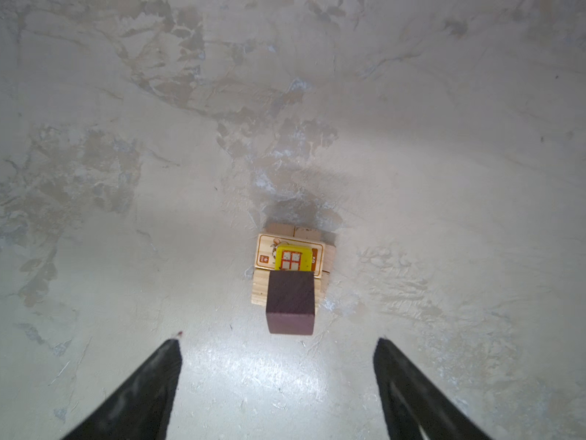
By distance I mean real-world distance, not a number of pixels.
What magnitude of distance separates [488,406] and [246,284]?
0.264 meters

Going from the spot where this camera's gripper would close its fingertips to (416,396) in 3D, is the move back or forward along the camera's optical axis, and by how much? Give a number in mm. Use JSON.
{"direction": "back", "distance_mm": 23}

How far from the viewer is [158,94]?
26.3 cm

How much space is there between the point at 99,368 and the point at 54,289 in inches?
3.96

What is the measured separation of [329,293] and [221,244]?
12.4 cm

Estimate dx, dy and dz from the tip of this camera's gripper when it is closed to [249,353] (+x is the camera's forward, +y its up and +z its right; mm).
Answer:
(170, -84, -40)

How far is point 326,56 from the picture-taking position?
257 millimetres

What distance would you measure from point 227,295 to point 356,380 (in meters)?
0.157

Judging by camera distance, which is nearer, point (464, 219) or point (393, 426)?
point (393, 426)

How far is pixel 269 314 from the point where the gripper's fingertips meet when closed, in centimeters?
5.7

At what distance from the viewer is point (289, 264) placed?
19.7 cm

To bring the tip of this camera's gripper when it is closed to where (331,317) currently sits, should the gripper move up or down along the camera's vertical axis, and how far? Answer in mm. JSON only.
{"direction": "down", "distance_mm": 45}

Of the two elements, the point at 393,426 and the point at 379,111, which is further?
the point at 379,111

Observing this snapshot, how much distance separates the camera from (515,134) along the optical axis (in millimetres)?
253

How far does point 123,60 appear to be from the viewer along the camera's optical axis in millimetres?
263

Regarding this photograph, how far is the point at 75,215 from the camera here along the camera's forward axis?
268mm

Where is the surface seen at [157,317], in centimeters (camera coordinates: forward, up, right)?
(26.7, -10.1, -15.1)

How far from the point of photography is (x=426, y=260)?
0.258 metres

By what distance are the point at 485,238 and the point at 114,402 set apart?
1.003 ft

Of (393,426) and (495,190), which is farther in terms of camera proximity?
(495,190)

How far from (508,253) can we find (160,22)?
16.76 inches

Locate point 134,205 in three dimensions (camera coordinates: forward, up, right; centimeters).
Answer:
(26.6, 1.6, -17.7)

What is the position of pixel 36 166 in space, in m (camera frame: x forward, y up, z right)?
(0.269, 0.058, -0.299)

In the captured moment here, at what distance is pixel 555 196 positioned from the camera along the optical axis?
25.4cm

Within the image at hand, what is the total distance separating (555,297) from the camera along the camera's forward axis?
0.838 feet
